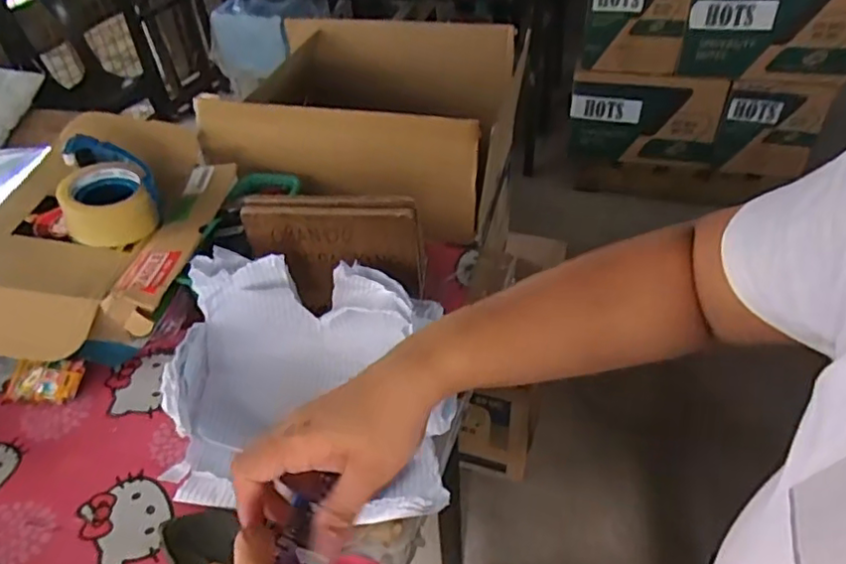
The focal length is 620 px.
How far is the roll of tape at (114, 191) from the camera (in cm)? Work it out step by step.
Endpoints: (97, 138), (97, 247)
True span ≈ 13.2 cm
Span in pixels = 247 − 138 = 109 px
Depth = focal length × true span / span in pixels = 620 × 13.2 / 109 = 75.1 cm
